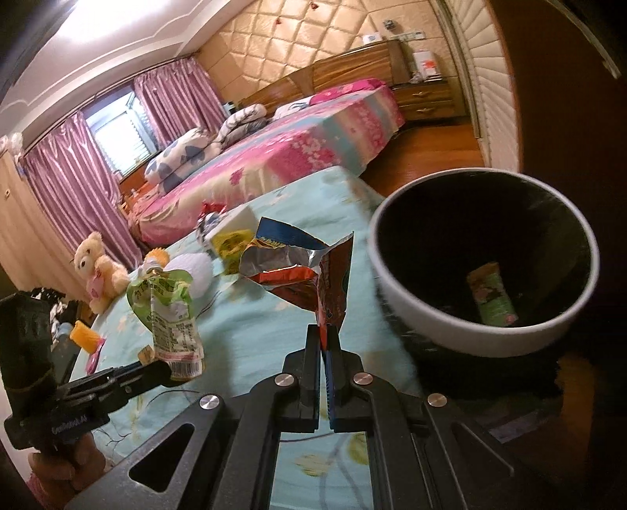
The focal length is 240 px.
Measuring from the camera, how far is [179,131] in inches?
85.22

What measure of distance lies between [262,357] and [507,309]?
258mm

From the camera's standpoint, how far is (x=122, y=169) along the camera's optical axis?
2032 millimetres

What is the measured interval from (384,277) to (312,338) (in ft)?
0.225

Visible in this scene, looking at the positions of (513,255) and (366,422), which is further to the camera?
(513,255)

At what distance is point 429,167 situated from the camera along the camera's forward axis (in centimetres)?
118.2

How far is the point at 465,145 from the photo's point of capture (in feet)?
3.988

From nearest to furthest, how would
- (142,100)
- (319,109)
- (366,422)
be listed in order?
(366,422) → (319,109) → (142,100)

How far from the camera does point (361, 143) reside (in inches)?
43.79

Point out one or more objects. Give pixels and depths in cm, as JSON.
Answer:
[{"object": "crumpled snack bag", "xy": [297, 271], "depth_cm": 10.8}, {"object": "white-rimmed bin", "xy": [395, 298], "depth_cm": 14.3}]

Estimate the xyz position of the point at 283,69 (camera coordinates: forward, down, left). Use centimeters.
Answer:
(197.3, -222.6, 38.4)

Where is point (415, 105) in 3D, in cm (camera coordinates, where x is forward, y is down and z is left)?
(154.2, -136.5, -80.1)

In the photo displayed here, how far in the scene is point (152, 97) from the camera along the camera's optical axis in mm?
1772

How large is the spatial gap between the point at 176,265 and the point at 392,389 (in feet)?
0.959

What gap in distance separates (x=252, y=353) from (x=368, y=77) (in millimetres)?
2357

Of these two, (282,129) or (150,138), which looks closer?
(282,129)

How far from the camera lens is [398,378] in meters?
0.134

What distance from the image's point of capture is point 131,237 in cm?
193.6
